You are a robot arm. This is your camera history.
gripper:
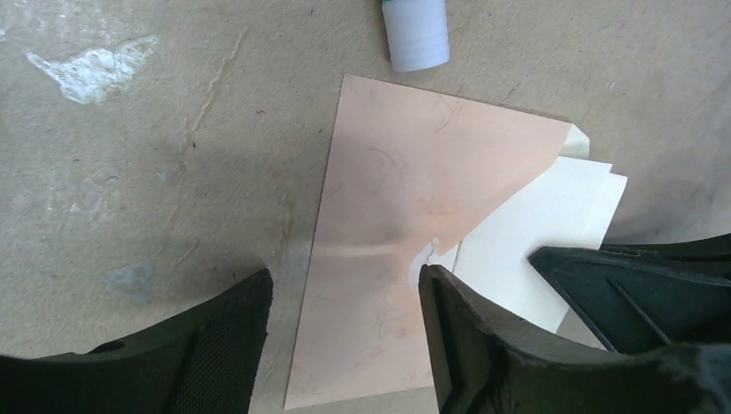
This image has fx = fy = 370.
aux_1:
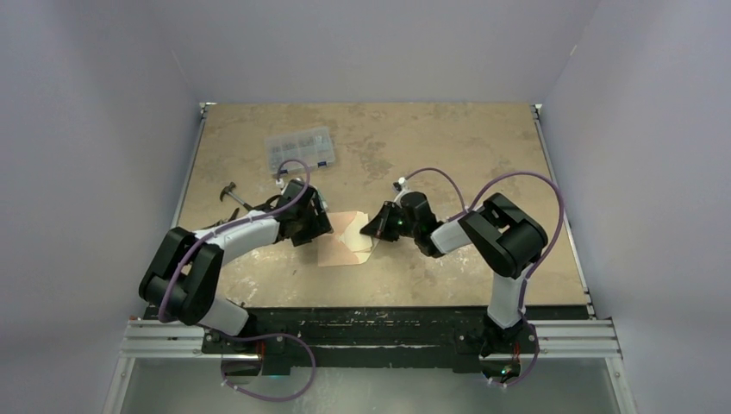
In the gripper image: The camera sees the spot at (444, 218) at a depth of 17.2 cm.
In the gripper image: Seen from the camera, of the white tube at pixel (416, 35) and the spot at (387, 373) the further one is the spot at (387, 373).
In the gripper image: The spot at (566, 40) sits 15.7 cm from the camera.
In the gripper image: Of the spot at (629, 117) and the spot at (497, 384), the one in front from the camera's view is the spot at (497, 384).
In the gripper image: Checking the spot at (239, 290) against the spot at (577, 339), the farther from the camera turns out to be the spot at (577, 339).
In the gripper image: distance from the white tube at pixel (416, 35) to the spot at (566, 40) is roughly 8.2 cm
